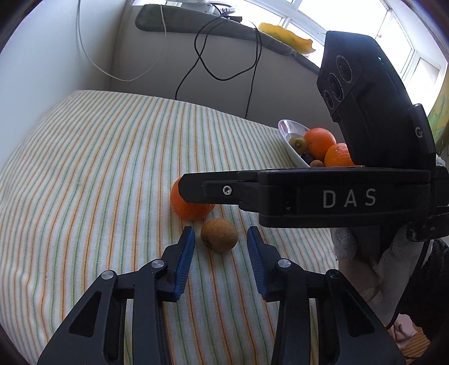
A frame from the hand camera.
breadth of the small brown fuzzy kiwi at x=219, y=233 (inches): 1.1
